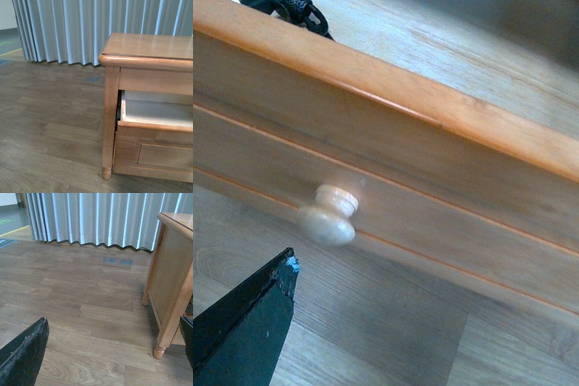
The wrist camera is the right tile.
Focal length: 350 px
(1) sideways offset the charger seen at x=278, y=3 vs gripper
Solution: left: 8.7 cm
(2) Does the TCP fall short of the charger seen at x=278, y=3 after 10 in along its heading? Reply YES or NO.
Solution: NO
